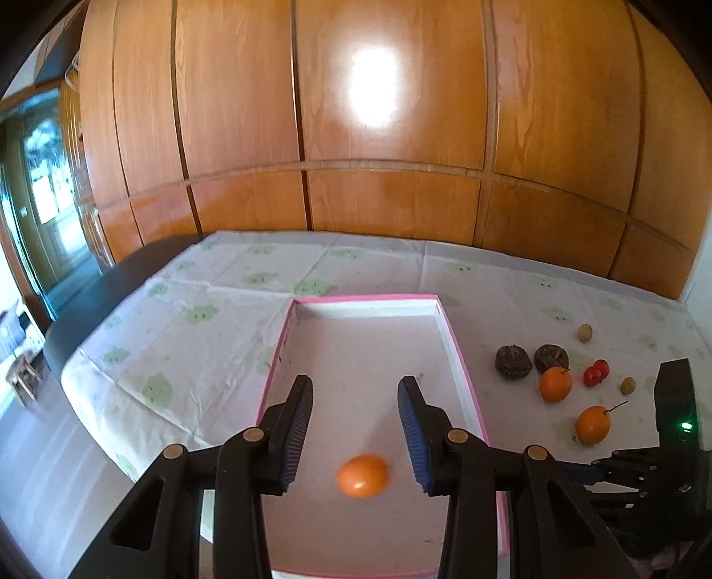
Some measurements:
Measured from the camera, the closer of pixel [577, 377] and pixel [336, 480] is pixel [336, 480].
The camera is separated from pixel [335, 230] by 609 millimeters.
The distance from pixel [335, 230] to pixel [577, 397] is 565 millimeters.
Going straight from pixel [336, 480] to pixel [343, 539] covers 53 millimeters.
